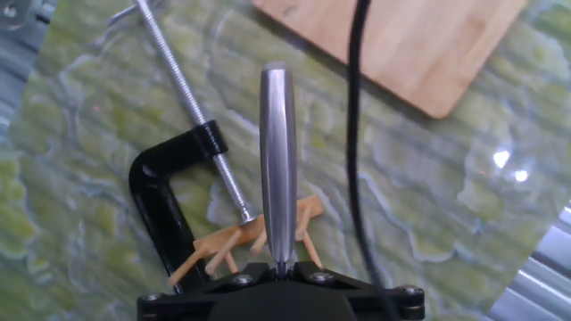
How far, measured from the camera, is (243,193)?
46.0cm

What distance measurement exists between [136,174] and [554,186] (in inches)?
17.56

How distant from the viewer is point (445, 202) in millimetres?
425

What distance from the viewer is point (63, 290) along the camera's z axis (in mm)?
523

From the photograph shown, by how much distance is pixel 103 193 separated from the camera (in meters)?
0.49

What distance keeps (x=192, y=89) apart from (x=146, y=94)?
56mm

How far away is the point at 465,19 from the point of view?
385mm

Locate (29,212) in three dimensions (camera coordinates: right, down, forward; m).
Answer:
(-0.329, 0.071, 0.516)

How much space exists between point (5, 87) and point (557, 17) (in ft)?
2.03

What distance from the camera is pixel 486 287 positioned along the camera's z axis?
0.43 meters

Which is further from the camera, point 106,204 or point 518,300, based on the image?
point 106,204

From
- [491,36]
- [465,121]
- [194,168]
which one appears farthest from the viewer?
[194,168]

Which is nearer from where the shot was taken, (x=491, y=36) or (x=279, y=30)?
(x=491, y=36)

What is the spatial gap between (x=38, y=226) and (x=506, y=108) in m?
0.56

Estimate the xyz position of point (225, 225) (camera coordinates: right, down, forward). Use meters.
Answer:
(-0.074, 0.080, 0.472)

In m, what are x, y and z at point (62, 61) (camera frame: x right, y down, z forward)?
(-0.269, -0.114, 0.482)

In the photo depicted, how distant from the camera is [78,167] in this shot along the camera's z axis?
496mm

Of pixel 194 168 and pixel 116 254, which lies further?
pixel 116 254

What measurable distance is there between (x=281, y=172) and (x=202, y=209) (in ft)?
1.13

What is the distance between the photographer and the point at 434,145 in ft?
1.38

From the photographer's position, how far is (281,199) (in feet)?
0.50

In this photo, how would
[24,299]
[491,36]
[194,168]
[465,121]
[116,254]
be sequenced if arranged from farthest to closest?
[24,299] > [116,254] > [194,168] > [465,121] > [491,36]

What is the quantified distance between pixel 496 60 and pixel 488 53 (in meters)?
0.02
